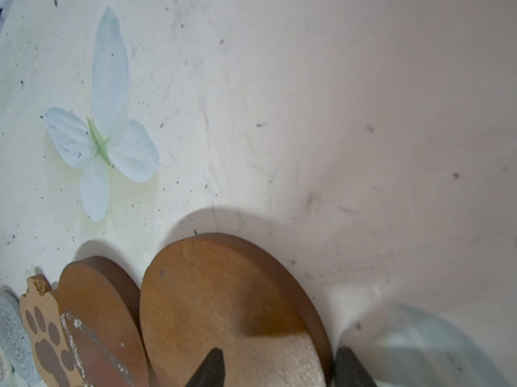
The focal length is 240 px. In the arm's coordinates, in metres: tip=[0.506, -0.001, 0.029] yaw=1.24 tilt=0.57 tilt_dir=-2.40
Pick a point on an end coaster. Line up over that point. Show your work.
End coaster: pixel (232, 313)
Where the gripper would land: (280, 357)
Error right in the image ≈ -0.023 m
Error up in the image ≈ 0.011 m
Image right, in the arm's axes = (cos(yaw), sin(yaw)) = (cos(1.24), sin(1.24)) = (0.325, 0.946)
Image up, in the arm's axes = (-sin(yaw), cos(yaw)) = (-0.946, 0.325)
Move = error right × image right + error up × image up = -0.023 × (0.325, 0.946) + 0.011 × (-0.946, 0.325) = (-0.018, -0.018) m
Goal = tip + move = (0.506, -0.001) + (-0.018, -0.018) = (0.488, -0.019) m
Length of the move = √((-0.018)² + (-0.018)²) = 0.025 m
Already lined up (within 0.02 m)? 0.025 ≥ 0.02, so no
